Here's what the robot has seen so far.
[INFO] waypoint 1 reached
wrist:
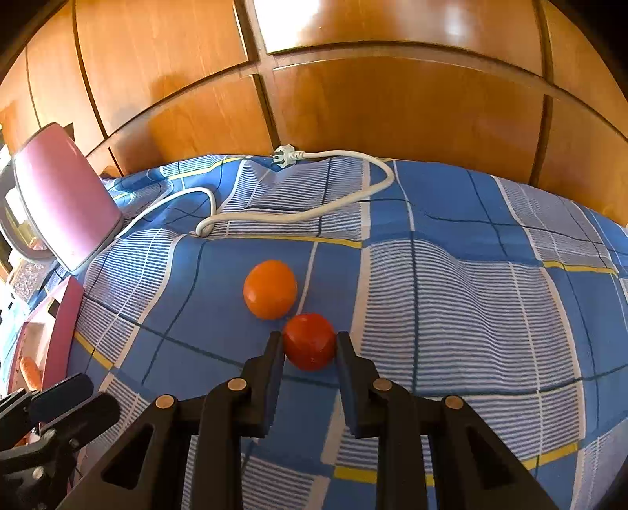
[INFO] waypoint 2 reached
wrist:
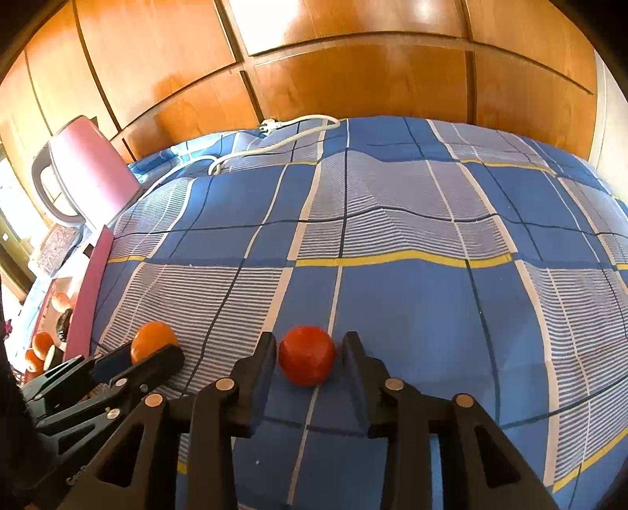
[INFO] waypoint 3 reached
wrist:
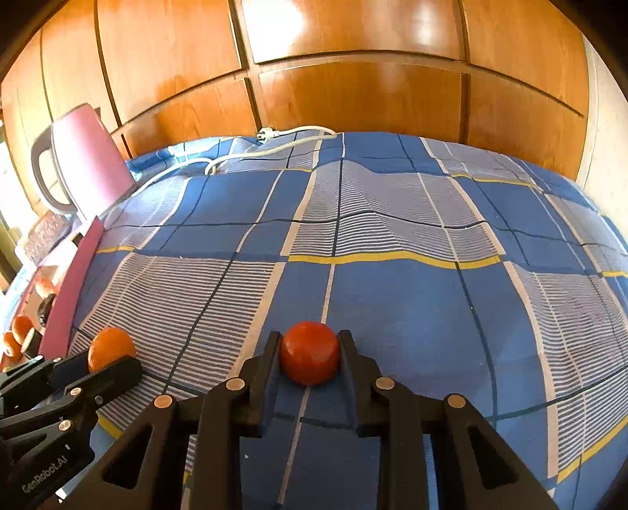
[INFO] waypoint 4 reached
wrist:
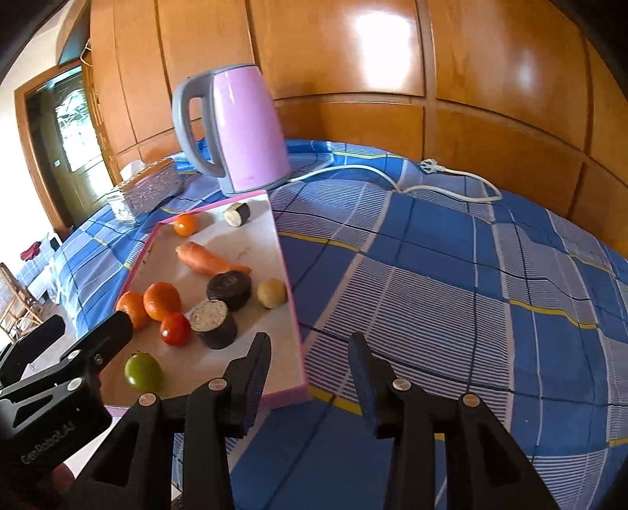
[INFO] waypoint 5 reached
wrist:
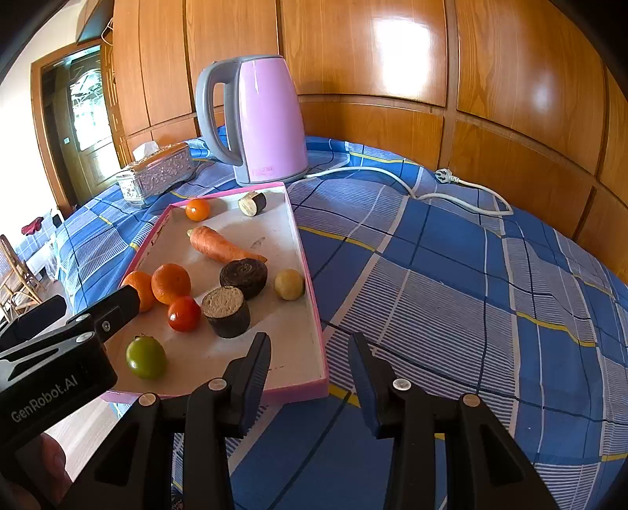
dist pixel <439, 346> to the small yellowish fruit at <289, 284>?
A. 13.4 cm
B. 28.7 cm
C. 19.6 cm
A
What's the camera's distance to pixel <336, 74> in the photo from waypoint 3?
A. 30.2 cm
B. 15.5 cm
A
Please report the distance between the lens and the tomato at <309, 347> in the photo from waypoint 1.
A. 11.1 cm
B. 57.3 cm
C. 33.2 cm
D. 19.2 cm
A
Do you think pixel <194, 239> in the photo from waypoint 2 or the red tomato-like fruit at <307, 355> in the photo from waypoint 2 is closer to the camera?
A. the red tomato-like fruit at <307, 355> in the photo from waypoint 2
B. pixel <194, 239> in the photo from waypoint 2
A
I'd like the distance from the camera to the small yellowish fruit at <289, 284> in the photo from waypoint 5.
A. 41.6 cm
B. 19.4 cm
B
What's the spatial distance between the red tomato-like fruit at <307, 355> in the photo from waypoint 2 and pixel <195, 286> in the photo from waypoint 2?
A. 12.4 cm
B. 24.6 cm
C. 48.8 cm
A
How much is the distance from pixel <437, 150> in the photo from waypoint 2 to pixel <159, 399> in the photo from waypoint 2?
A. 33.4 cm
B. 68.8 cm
A
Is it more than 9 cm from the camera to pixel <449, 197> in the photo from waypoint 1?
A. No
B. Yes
B
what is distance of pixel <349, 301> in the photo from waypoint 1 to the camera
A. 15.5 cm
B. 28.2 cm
A
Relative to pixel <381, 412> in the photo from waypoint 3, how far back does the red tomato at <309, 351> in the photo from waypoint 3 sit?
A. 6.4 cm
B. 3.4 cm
B
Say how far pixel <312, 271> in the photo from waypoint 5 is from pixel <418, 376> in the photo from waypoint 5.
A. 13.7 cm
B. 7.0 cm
A
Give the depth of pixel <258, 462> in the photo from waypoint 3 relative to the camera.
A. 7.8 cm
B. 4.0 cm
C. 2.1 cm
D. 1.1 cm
A
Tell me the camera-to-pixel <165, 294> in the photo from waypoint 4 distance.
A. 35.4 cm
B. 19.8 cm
B
